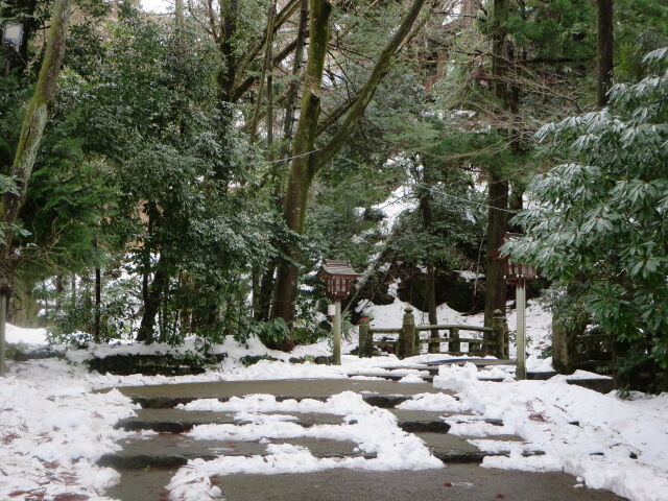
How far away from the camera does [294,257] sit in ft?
41.0

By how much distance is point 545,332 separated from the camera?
19766 mm

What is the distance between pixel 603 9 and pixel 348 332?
11.0 metres

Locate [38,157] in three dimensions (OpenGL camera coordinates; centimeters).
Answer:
(-407, 128, -778)

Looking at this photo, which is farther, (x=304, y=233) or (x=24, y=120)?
(x=304, y=233)

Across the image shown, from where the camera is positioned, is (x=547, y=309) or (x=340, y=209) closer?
(x=547, y=309)

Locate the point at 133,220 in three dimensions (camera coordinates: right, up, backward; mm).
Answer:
(-3413, 505, -9617)

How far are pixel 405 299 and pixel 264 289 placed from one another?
9.86 m

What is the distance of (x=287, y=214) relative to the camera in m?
12.8

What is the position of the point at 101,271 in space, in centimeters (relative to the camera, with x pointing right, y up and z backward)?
(-491, -45, -1198)

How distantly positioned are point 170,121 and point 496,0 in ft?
30.2

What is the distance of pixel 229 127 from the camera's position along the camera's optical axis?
11.2m

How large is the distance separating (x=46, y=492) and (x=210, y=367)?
6.85 meters

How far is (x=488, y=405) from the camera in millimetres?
7012

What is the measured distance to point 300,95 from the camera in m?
16.4

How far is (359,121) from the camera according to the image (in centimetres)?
1466

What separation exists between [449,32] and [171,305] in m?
12.1

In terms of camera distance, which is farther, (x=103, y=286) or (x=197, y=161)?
(x=103, y=286)

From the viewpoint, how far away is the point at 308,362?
38.8 ft

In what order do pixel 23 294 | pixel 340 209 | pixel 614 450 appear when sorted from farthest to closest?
pixel 340 209
pixel 23 294
pixel 614 450

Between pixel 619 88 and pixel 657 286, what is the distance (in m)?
1.83

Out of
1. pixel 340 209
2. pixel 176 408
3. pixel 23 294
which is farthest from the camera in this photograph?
pixel 340 209

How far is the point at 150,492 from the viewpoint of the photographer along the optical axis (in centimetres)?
410
